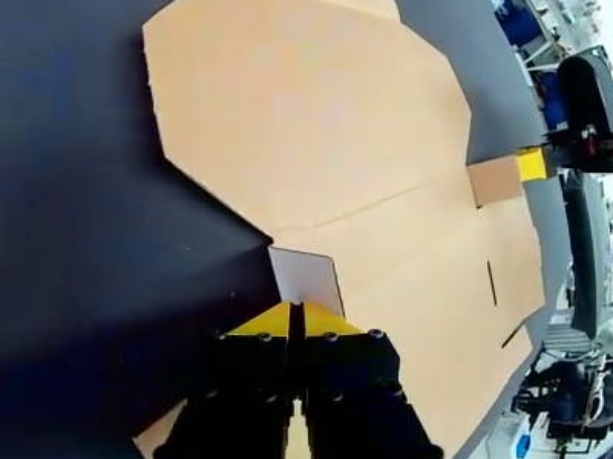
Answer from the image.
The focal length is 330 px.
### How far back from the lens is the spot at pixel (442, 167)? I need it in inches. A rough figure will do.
9 in

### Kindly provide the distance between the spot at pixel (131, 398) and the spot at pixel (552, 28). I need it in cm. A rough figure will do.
474 cm

